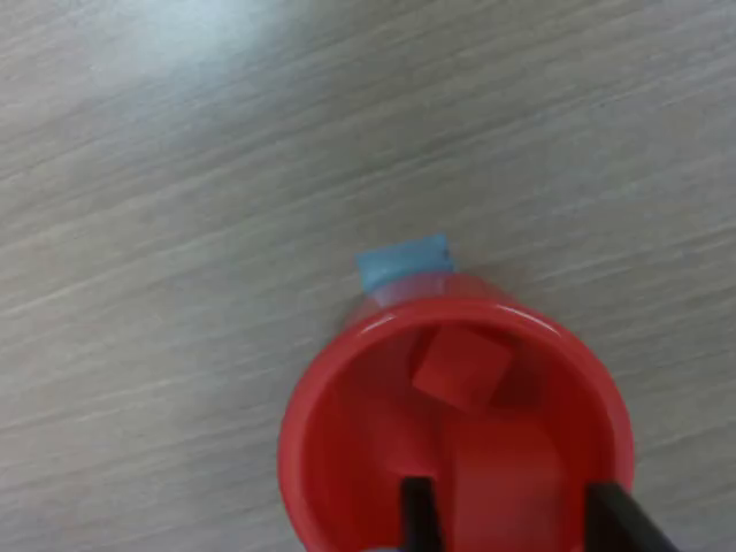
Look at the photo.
**Question:** Between the spot at pixel (x=173, y=335) and the spot at pixel (x=245, y=258), what's the distance in inches?
**Answer:** 1.6

**Question:** Between the spot at pixel (x=734, y=166) and the spot at pixel (x=312, y=521), what's the distance in inches?
**Answer:** 7.2

**Question:** Between the spot at pixel (x=286, y=142) and the spot at pixel (x=342, y=186), what's the distance in inches?
**Answer:** 1.0

**Question:** Can you tell how far the spot at pixel (x=245, y=258) is from the camera in inches?
**Answer:** 10.1

**Question:** Verify: the spot at pixel (x=313, y=516) has smaller depth from the camera than the spot at pixel (x=173, y=335).
**Answer:** yes

**Question:** Work out how far the spot at pixel (x=734, y=166) is from the camera's viewpoint. Answer in inches.
**Answer:** 9.6

